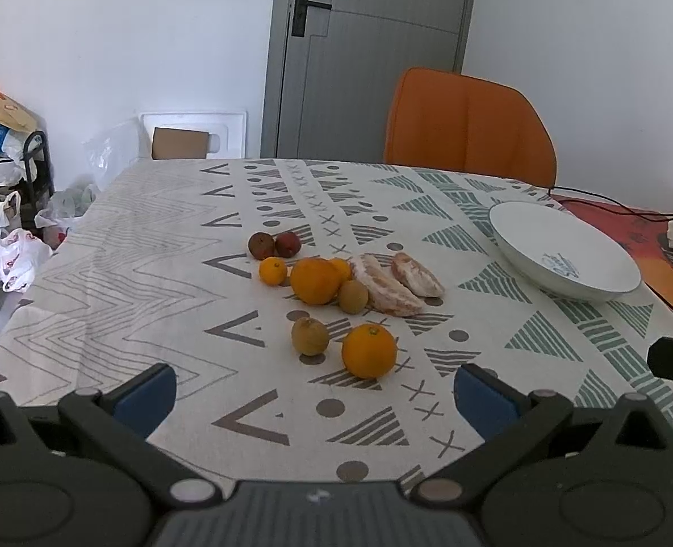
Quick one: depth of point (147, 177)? 21.0 inches
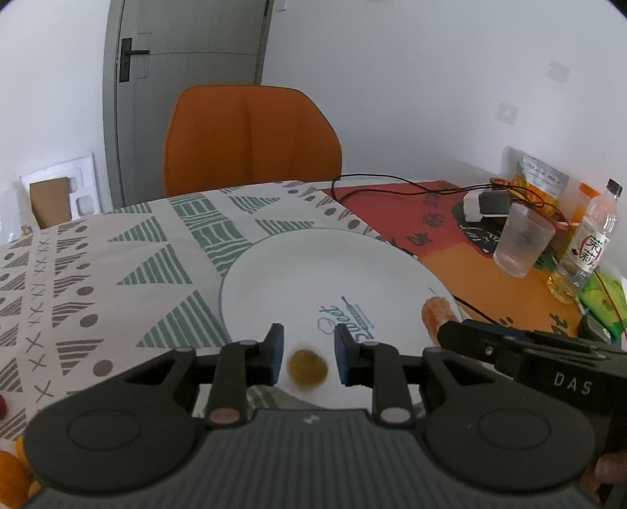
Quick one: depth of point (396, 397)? 2.7 inches
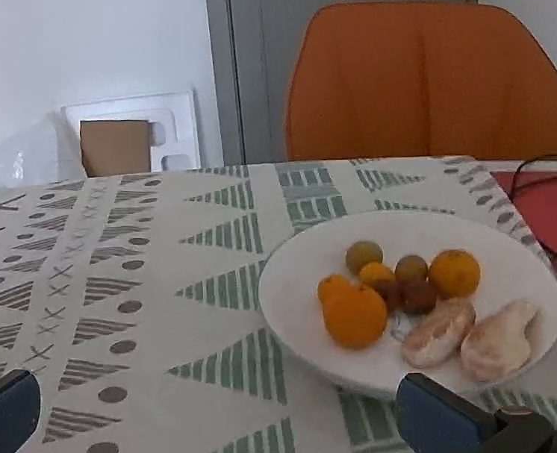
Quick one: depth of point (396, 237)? 16.8 inches
